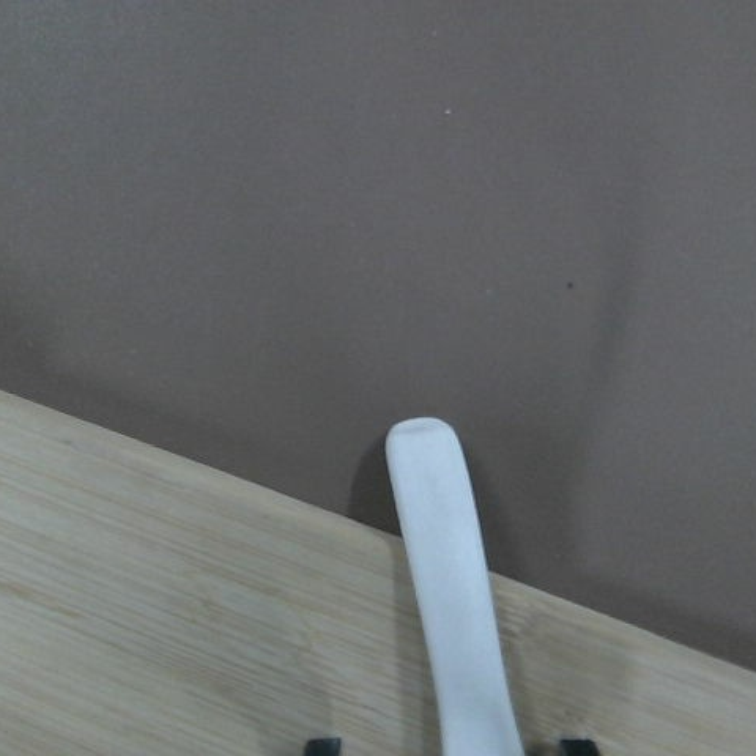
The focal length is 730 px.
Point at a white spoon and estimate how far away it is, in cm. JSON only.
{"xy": [427, 471], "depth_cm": 16.0}
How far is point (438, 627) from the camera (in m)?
0.149
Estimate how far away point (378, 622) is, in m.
0.157
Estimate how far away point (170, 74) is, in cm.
19.1
